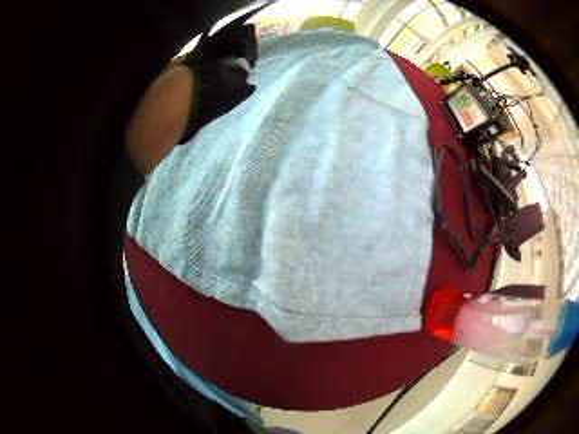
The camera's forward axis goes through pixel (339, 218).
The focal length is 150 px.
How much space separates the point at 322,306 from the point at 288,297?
0.078ft

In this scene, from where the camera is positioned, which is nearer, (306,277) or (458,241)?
(306,277)

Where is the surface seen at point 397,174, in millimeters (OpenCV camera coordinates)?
(52, -40, 125)

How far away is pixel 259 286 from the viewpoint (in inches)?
3.24

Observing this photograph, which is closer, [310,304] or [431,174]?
[310,304]

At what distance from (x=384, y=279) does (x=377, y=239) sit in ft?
0.105

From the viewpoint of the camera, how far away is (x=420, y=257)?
0.375 feet

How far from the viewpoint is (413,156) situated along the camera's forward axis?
13.6 centimetres

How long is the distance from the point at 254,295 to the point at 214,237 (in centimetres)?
5.0

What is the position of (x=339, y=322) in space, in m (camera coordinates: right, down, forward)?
(0.000, 0.073, 0.088)

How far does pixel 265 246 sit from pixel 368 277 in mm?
75

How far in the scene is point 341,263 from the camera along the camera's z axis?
99 mm

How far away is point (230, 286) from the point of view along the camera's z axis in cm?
7.9

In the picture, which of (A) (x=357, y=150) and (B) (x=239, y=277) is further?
(A) (x=357, y=150)

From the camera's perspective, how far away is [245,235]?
0.284 ft

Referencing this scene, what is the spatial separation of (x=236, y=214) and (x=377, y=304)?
0.123 meters

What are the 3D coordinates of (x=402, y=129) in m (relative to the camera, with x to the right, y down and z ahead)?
(0.073, -0.104, 0.142)

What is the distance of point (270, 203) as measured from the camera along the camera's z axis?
9.3cm

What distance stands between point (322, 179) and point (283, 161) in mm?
33

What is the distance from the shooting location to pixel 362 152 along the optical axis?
0.122 meters

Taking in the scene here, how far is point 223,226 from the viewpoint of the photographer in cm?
8.3
